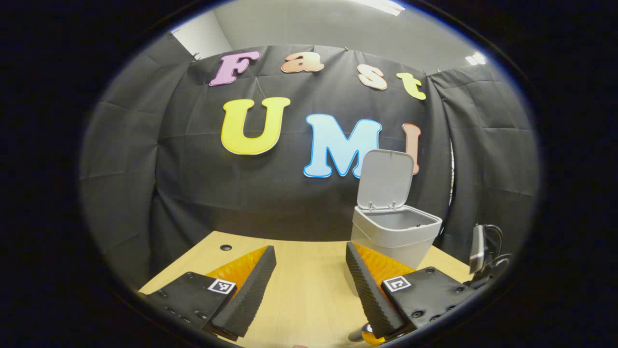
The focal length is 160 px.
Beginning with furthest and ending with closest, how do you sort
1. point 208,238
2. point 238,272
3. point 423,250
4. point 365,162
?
point 208,238
point 365,162
point 423,250
point 238,272

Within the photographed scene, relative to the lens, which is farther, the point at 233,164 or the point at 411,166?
the point at 233,164

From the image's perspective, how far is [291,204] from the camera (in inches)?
30.37

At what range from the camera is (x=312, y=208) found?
0.78 metres

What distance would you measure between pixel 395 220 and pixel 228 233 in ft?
2.85

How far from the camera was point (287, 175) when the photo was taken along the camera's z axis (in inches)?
29.65

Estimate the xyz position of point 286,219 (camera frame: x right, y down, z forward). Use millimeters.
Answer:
(-111, 247, 779)

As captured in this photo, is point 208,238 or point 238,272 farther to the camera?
point 208,238

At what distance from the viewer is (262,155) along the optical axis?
2.402 ft

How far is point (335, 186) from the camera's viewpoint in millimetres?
776

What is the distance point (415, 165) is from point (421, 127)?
0.32m

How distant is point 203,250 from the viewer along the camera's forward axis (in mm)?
546

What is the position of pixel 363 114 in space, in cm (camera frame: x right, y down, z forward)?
(31.8, -40.4, 77.1)

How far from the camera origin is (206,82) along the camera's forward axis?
2.302 ft

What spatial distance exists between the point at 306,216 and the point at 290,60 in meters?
1.12

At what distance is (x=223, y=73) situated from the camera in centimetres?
71.6

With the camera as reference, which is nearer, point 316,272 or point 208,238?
point 316,272

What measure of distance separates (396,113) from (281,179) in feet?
2.75

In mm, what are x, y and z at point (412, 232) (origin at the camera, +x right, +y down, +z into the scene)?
(244, 144, 279)

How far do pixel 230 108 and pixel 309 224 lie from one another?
33.17 inches

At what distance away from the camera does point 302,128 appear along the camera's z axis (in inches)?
29.20

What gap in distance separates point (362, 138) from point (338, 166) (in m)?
0.22

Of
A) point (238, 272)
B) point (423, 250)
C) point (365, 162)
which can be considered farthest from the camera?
point (365, 162)
